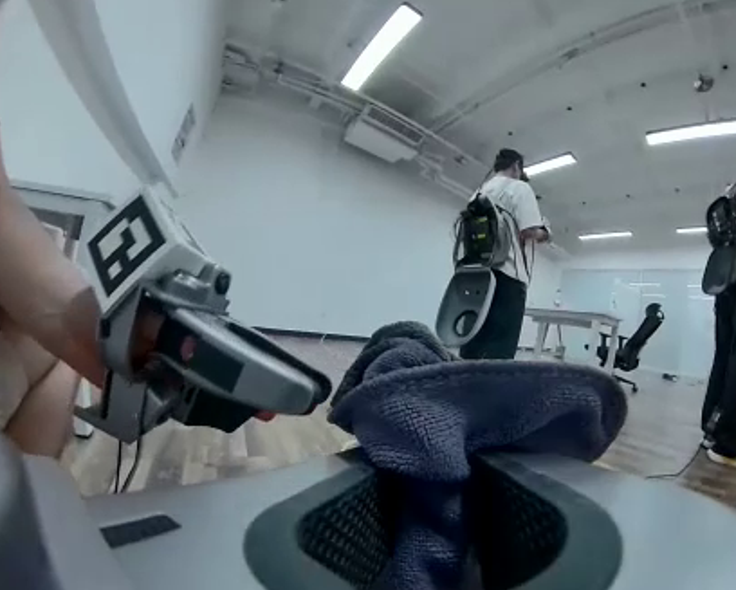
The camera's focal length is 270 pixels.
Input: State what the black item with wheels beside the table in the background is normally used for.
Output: Sitting on
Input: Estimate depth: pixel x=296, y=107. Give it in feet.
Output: Around 9.9 feet.
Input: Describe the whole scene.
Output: A dark bluish-grey cloth is held in the gripper in the foreground, with a second gripper device bearing a black-and-white square marker beside a person's arm on the left. Behind them, a person in a white shirt and dark trousers stands wearing a backpack, and another person is partly visible at the right edge. The large white-walled room also has a table, a black office chair and long ceiling lights.
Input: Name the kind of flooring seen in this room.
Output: Wood-look plank flooring
